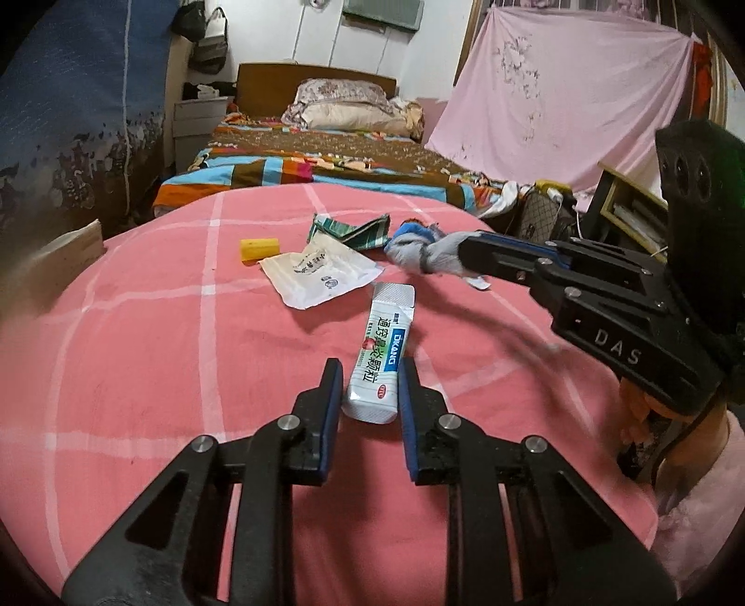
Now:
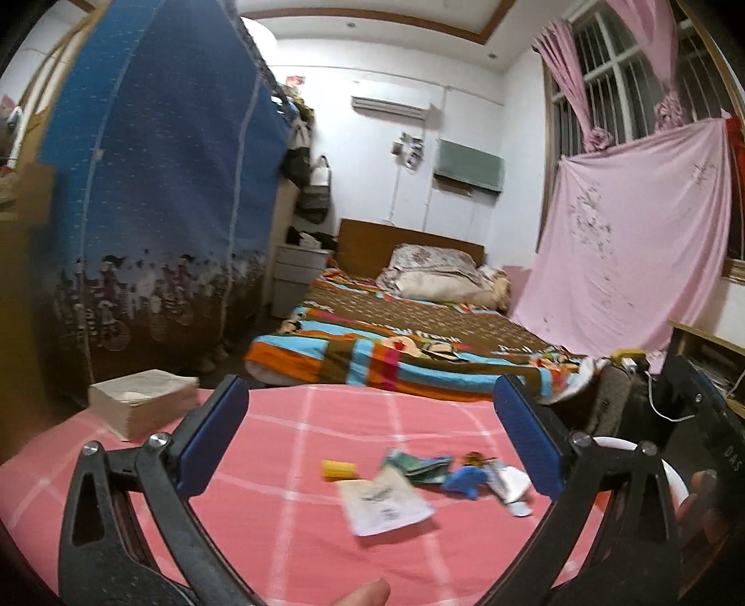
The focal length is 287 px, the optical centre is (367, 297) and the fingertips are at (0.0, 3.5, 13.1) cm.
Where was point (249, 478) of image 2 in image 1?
[158, 287]
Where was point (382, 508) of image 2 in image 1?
[319, 277]
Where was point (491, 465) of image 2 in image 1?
[435, 229]
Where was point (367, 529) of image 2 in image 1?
[304, 301]
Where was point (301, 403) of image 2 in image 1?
[211, 206]
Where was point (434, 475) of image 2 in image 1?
[372, 238]
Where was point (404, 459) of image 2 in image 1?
[335, 225]
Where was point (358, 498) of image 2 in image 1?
[289, 272]
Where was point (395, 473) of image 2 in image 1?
[328, 237]
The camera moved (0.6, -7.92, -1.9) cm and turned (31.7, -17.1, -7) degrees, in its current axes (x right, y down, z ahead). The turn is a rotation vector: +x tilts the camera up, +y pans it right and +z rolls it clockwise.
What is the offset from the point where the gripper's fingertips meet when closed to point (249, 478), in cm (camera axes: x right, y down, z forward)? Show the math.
In image 1: (158, 287)
Lens distortion: too large to triangulate
Depth ≈ 18.9 cm
Right of the camera ≈ -9.8 cm
Down from the camera ≈ 15.1 cm
Offset = (right, down, depth) - fingertips = (-9.8, 15.1, 18.9) - (0.0, 3.5, 13.1) = (-9.8, 11.6, 5.8) cm
Would the fingertips close on that exact spot? no
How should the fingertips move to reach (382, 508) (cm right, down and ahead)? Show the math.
In image 1: (319, 277)
Lens distortion: too large to triangulate
Depth ≈ 17.5 cm
Right of the camera ≈ 1.1 cm
Down from the camera ≈ 16.0 cm
Offset = (right, down, depth) - fingertips = (1.1, 16.0, 17.5) - (0.0, 3.5, 13.1) = (1.1, 12.5, 4.4) cm
Would the fingertips close on that exact spot? no
